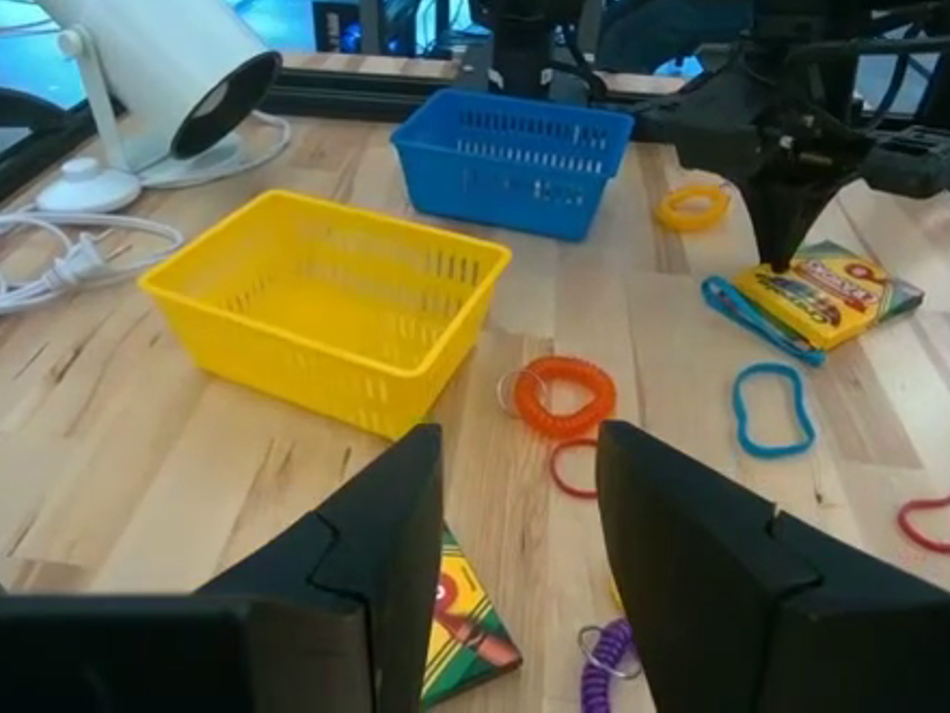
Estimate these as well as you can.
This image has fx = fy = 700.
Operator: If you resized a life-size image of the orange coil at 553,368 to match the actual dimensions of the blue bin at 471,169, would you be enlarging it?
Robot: Yes.
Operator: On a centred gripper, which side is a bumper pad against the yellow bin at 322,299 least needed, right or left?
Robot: Right.
